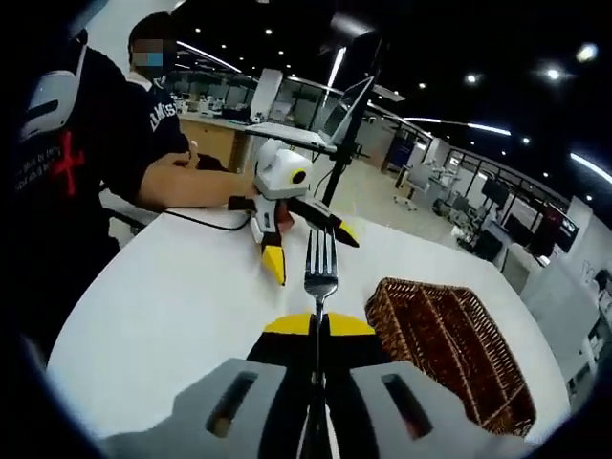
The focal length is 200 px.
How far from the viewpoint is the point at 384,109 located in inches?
194.04

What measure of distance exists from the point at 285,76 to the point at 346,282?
6404 millimetres

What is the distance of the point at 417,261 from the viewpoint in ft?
1.52

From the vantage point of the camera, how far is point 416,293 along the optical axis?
287mm

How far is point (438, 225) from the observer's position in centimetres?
388.4

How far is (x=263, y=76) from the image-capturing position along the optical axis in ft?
15.39

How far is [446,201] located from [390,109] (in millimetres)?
3013

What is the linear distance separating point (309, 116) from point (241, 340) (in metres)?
6.17

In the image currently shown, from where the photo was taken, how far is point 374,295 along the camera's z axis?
0.27m

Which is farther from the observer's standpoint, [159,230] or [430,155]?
[430,155]

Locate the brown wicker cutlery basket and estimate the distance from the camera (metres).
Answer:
[449, 354], 0.176 metres

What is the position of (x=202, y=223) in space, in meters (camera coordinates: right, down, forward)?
(-0.206, 0.001, 0.323)

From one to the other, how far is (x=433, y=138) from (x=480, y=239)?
11.192ft

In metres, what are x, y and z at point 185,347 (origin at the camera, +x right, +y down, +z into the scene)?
(-0.134, 0.128, 0.145)

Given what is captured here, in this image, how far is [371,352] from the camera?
0.225 feet

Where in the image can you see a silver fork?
(319,268)

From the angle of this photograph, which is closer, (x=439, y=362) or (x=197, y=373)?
(x=197, y=373)

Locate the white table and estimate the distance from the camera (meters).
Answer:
(163, 306), 0.170 meters

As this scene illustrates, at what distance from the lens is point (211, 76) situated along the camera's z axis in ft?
14.16

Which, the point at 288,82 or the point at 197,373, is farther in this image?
the point at 288,82
